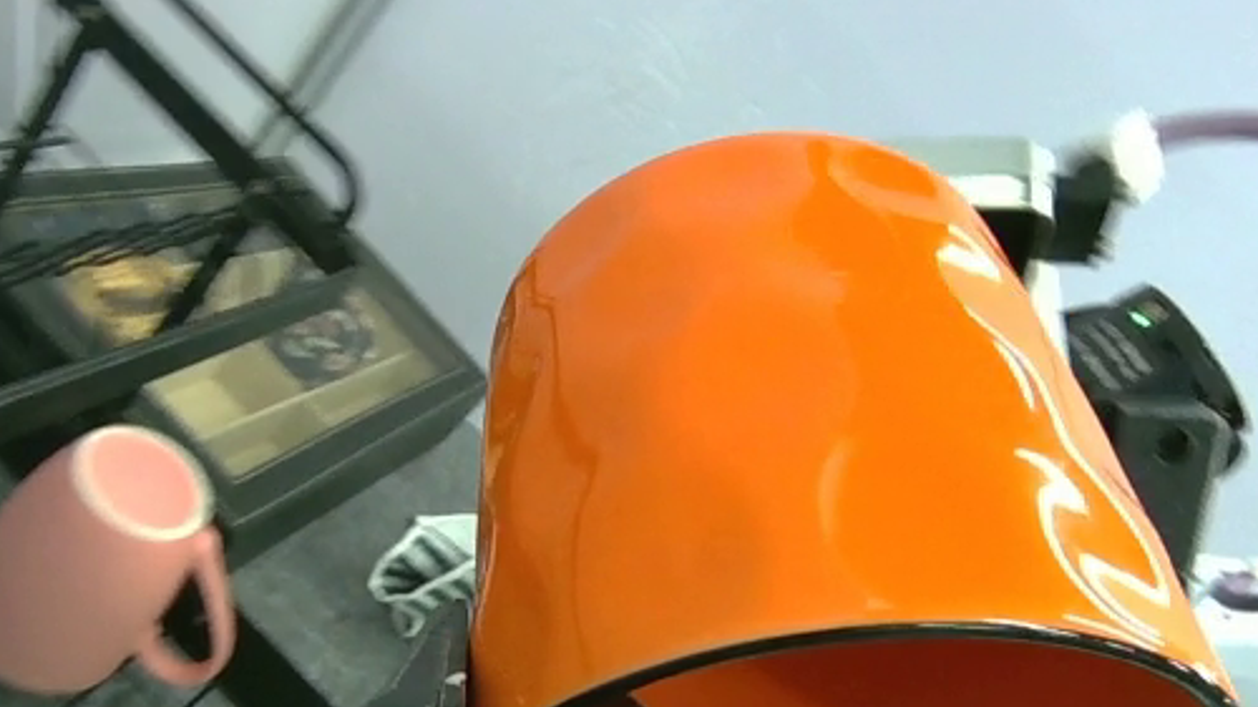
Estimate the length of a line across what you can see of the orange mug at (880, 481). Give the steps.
True size ≈ 7.2 cm
Opposite edges: (481, 522), (1114, 458)
Apparent size = √((1114 − 481)² + (522 − 458)²) = 636 px
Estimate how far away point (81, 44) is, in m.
0.38
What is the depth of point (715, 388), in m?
0.10
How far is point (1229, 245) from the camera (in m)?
0.68
